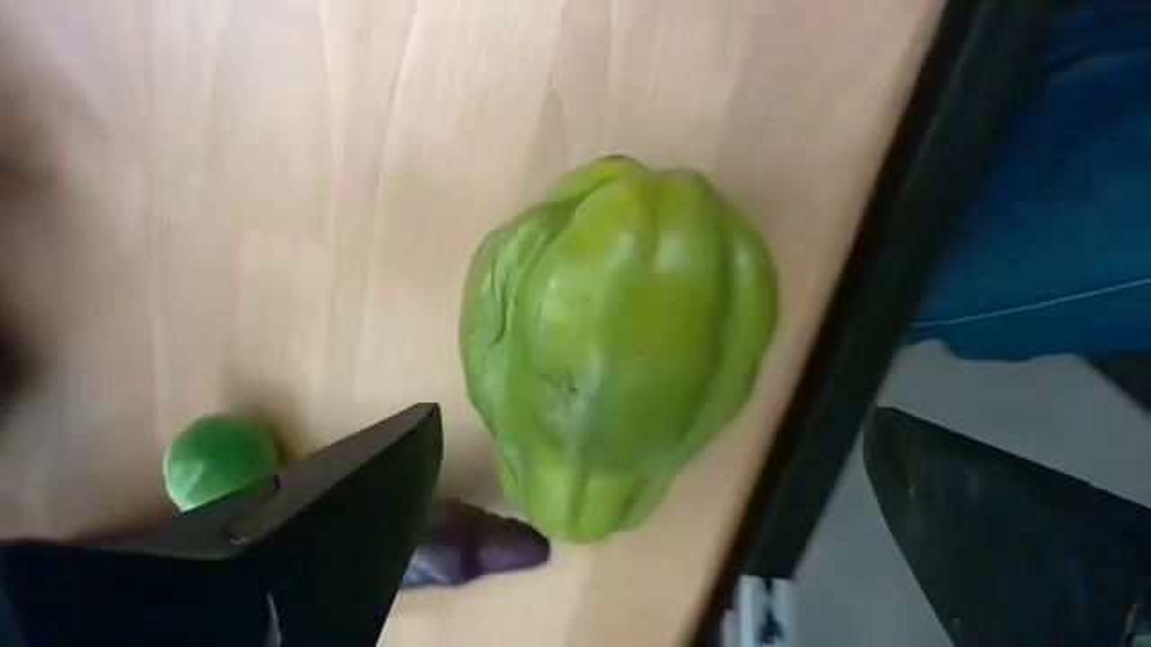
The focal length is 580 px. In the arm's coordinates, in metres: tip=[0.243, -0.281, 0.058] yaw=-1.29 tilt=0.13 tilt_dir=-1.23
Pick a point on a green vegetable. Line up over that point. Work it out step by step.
Green vegetable: pixel (617, 322)
Spot straight below the gripper: (617, 391)
Offset right in the image ≈ -0.001 m
Offset up in the image ≈ 0.016 m
Image right, in the arm's axes = (cos(yaw), sin(yaw)) = (cos(-1.29), sin(-1.29)) = (0.277, -0.961)
Image up, in the arm's axes = (-sin(yaw), cos(yaw)) = (0.961, 0.277)
Move = offset right · image right + offset up · image up = -0.001 · (0.277, -0.961) + 0.016 · (0.961, 0.277) = (0.015, 0.005) m
Goal = tip + move = (0.243, -0.281) + (0.015, 0.005) = (0.258, -0.276) m
Distance to move = √(0.015² + 0.005²) = 0.016 m
Lined up before the move (within 0.02 m)? 0.016 < 0.02, so yes
